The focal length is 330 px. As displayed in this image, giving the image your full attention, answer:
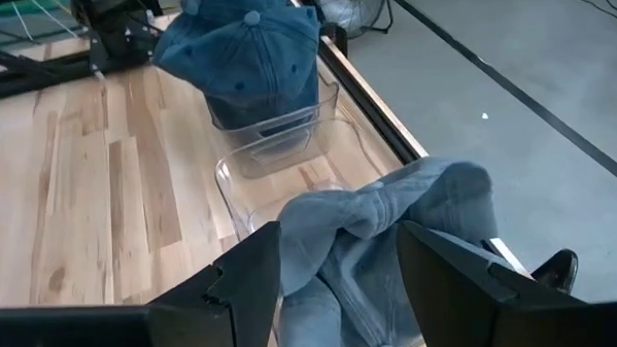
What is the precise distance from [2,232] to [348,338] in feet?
1.623

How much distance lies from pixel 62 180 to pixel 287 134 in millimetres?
369

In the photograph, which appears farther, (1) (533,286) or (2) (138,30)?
(2) (138,30)

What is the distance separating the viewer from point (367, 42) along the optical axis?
2.305 meters

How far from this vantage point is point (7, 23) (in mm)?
2482

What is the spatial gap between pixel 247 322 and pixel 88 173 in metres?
0.557

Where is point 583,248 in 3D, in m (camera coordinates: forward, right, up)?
(1.257, 1.065, -0.292)

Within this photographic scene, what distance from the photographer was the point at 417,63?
2124mm

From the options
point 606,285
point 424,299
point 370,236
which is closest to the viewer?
point 424,299

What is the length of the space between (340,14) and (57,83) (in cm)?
178.1

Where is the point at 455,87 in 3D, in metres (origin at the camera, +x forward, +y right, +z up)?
(1.950, 0.870, 0.510)

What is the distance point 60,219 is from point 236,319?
525 millimetres

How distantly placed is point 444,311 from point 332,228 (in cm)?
13.6

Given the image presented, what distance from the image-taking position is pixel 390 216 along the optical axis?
0.703ft

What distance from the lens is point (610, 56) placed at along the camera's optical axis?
2.035 meters

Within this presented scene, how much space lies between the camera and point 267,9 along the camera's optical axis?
14.23 inches

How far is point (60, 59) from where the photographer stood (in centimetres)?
68.9

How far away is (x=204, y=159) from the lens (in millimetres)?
519

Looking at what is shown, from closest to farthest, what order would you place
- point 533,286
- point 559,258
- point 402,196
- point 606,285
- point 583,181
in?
point 533,286 → point 402,196 → point 559,258 → point 606,285 → point 583,181

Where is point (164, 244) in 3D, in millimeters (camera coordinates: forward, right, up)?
(430, -186, -92)

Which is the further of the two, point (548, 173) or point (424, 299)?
point (548, 173)

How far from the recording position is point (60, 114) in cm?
61.2

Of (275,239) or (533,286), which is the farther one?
(275,239)
